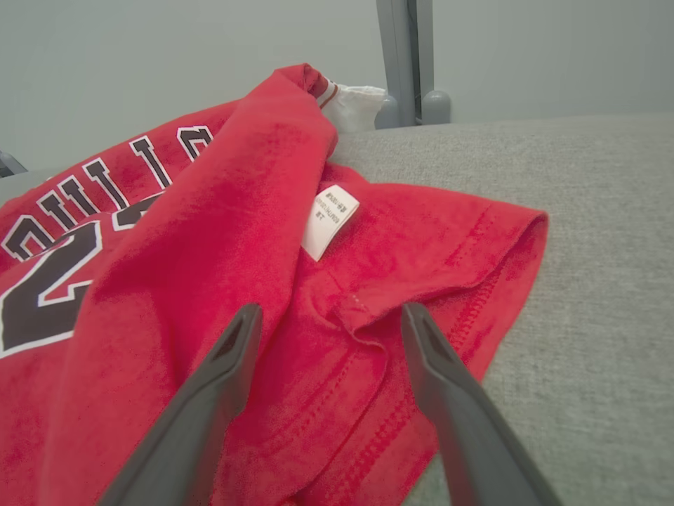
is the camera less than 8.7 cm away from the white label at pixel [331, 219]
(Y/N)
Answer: N
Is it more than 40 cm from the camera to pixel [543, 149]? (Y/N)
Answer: N
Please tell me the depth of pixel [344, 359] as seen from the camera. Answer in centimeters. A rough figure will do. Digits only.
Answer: 11
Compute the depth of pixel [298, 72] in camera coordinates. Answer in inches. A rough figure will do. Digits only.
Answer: 9
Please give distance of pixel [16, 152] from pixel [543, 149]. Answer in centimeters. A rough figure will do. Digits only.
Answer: 110
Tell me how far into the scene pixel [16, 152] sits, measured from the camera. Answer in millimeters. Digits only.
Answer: 807
